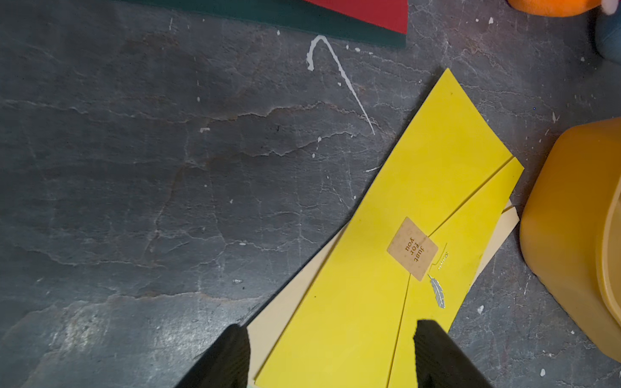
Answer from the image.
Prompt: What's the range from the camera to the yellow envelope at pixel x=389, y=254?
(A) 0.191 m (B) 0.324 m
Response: A

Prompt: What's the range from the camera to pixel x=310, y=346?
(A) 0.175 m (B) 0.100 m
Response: A

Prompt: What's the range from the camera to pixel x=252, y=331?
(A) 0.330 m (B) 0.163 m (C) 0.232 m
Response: B

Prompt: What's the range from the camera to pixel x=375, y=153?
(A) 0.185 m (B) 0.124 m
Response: A

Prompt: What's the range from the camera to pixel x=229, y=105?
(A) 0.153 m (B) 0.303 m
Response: A

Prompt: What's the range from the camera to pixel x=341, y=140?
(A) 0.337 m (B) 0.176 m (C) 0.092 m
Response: B

